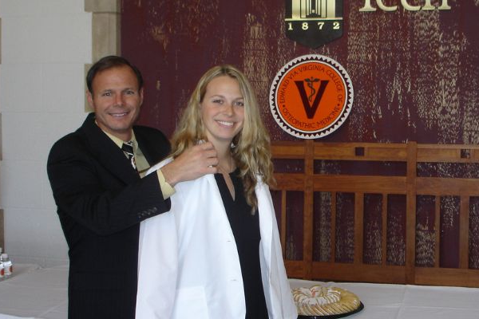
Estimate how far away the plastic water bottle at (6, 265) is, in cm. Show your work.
Endpoints: (5, 252), (9, 275)
Actual span ≈ 8.4 cm
Span in the image = √((9 − 5)² + (275 − 252)²) = 23 px
Focal length ≈ 720 px
Depth = focal length × actual span ÷ span in the image = 720 × 8.4 ÷ 23 = 263.0 cm
